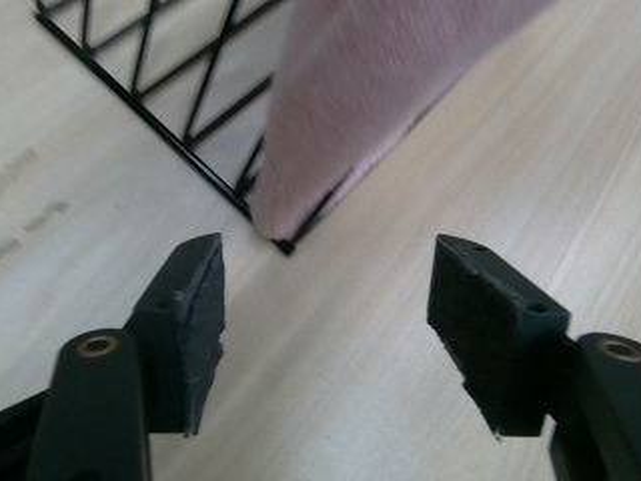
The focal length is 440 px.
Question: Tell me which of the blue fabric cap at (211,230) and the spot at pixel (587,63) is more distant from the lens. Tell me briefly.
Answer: I can't see the blue fabric cap here.

Question: Give a pixel on a pink cloth, and its distance along the optical axis in m.
Answer: (367,91), 0.094 metres

